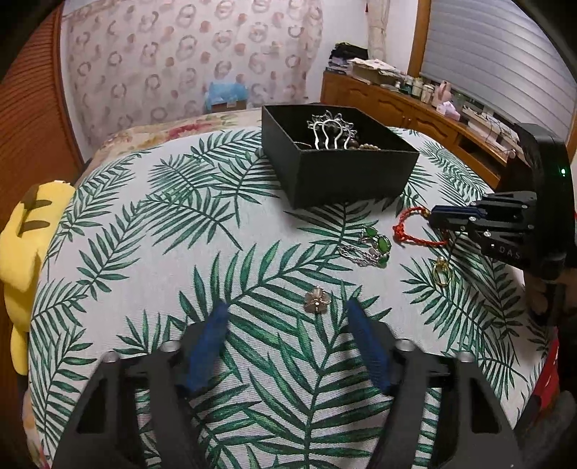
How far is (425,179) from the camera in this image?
0.830ft

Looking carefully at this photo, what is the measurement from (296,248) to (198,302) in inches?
3.10

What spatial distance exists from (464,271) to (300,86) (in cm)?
224.4

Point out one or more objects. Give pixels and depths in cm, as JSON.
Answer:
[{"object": "table", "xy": [151, 231], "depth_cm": 16.3}, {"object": "small flower brooch", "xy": [316, 301], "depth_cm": 13.5}, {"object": "black box", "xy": [346, 177], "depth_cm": 17.4}]

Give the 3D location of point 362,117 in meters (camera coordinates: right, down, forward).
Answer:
(0.094, -0.163, 0.237)

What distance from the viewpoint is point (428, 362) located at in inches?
2.43

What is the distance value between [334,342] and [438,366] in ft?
0.222

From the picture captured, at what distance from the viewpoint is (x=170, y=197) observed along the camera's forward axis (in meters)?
0.191

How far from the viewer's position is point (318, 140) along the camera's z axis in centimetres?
23.9

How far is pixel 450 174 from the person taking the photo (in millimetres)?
282

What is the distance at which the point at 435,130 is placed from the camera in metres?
1.006

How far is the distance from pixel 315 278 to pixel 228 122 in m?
1.172

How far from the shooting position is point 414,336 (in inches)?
4.81

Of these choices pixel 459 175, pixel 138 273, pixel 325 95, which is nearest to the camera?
pixel 138 273

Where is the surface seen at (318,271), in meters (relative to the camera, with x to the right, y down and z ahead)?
(0.021, 0.018, 0.151)

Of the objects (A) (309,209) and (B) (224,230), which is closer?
(B) (224,230)

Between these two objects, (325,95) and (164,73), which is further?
(325,95)

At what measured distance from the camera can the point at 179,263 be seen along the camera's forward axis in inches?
5.76
